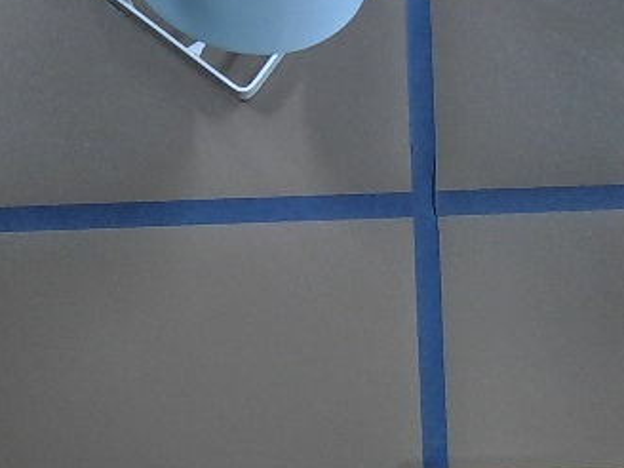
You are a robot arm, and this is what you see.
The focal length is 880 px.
Q1. Under 20 centimetres from the camera, the spot at (328, 282)? Answer yes or no.
A1. no

Q2. the depth at the spot at (543, 411), in centimeters? Number only.
A2. 34.6

Q3. Which object lies further away from the lens, the spot at (274, 25) or the spot at (352, 130)?
A3. spot at (352, 130)

Q4. Tell me the distance from the viewpoint to the spot at (189, 349). [centimeters] Number only.
A4. 34.0

